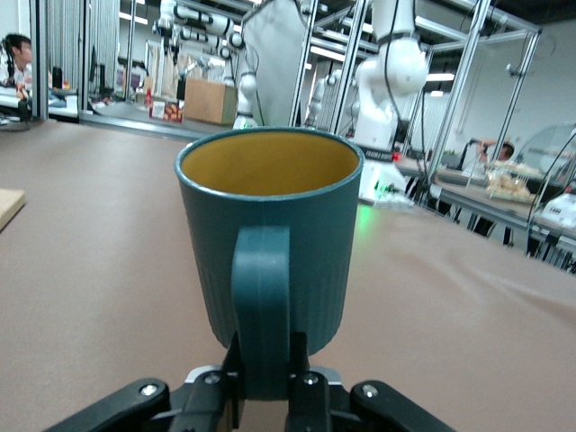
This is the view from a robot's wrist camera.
Operator: Which is more close to camera, the surface at column 143, row 164 or the surface at column 122, row 405?
Robot: The surface at column 122, row 405.
Operator: Compared with the surface at column 400, row 216, is the surface at column 387, row 273 closer to the camera?
Robot: Yes.
Operator: How far does the surface at column 454, row 311 lie from the point of view of this shot?
Robot: 42.9 cm.
